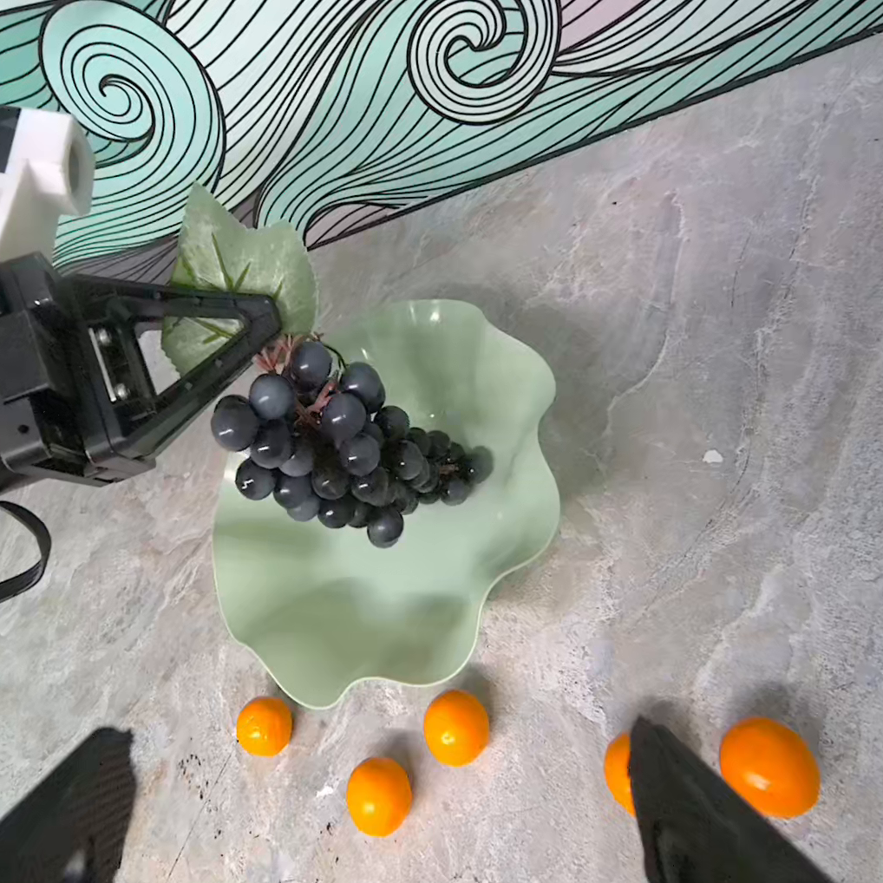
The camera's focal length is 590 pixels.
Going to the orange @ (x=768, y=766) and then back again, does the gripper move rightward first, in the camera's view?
yes

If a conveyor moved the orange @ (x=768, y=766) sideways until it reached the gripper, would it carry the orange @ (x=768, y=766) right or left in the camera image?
left

